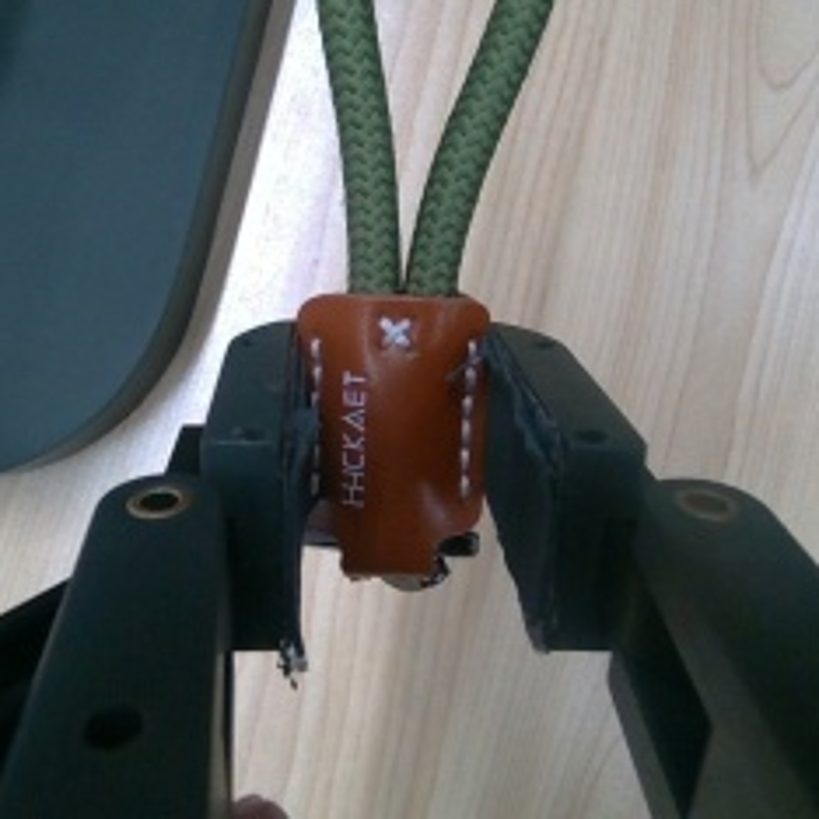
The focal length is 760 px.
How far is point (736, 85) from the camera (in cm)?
24.6
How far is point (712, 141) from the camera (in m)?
0.24
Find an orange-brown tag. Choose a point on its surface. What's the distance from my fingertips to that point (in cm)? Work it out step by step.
Where the fingertips would meet: at (376, 366), depth ~ 10.8 cm
Orange-brown tag: at (390, 348), depth ~ 9.4 cm
Forward = object depth - fingertip depth = 9.4 - 10.8 = -1.4 cm
Right of the fingertips ~ 0.1 cm
Down from the fingertips ~ -0.2 cm
Straight-line distance = sqrt(forward**2 + right**2 + down**2) = sqrt((-1.4)**2 + 0.1**2 + (-0.2)**2) = 1.4 cm
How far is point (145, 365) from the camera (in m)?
0.23
